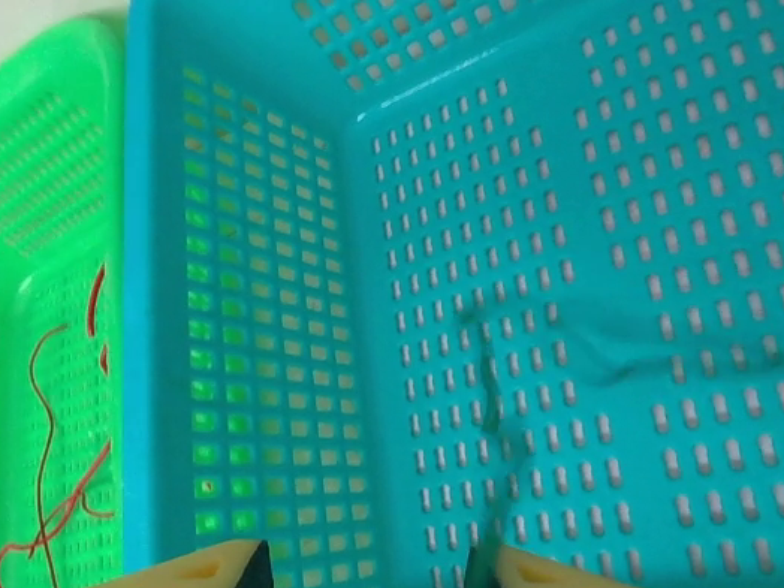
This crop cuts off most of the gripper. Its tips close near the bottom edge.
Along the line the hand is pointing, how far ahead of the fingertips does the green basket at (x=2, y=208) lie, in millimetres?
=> 288 mm
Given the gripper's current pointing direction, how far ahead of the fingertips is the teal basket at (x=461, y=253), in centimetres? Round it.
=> 17 cm
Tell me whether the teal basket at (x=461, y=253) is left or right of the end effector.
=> Right
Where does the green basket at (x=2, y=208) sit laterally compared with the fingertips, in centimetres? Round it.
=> Left by 22 cm
